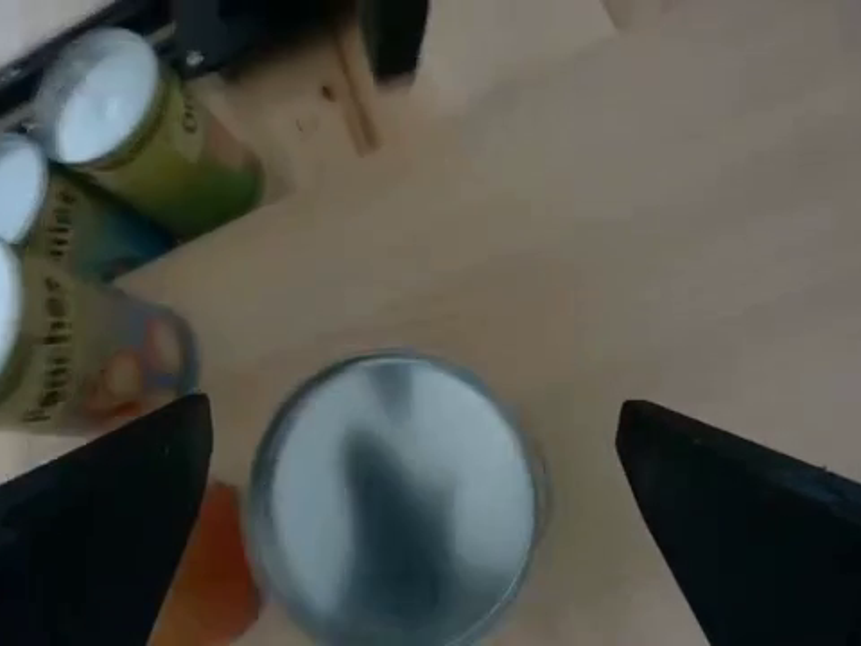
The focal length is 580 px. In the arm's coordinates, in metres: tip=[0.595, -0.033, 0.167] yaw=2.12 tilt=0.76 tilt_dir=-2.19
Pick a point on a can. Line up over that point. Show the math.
Can: at (124, 124)
Spot straight below the gripper: (457, 445)
Error right in the image ≈ -0.142 m
Error up in the image ≈ 0.144 m
Image right, in the arm's axes = (cos(yaw), sin(yaw)) = (cos(2.12), sin(2.12)) = (-0.522, 0.853)
Image up, in the arm's axes = (-sin(yaw), cos(yaw)) = (-0.853, -0.522)
Move = error right × image right + error up × image up = -0.142 × (-0.522, 0.853) + 0.144 × (-0.853, -0.522) = (-0.049, -0.196) m
Goal = tip + move = (0.595, -0.033) + (-0.049, -0.196) = (0.546, -0.229) m
Distance to move = √((-0.049)² + (-0.196)²) = 0.202 m
Lined up to begin with (within 0.02 m)? 0.202 ≥ 0.02, so no
